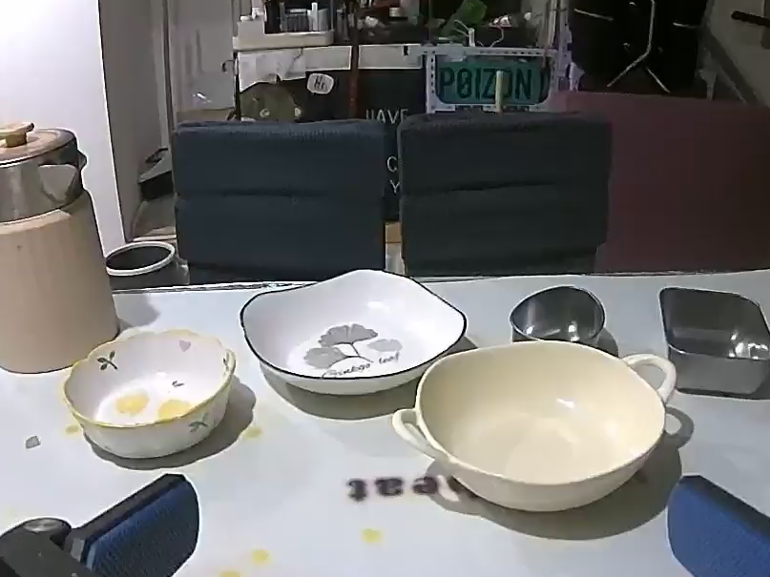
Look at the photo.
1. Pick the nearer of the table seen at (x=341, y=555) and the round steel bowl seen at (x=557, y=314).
the table
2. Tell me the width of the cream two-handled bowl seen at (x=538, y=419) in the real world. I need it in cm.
~17.2 cm
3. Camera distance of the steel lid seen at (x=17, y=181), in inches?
~21.4 in
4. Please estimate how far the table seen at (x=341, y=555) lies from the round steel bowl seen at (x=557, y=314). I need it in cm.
~33.2 cm
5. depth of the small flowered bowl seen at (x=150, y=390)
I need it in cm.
~58.7 cm
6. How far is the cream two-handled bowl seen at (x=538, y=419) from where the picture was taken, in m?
~0.550 m
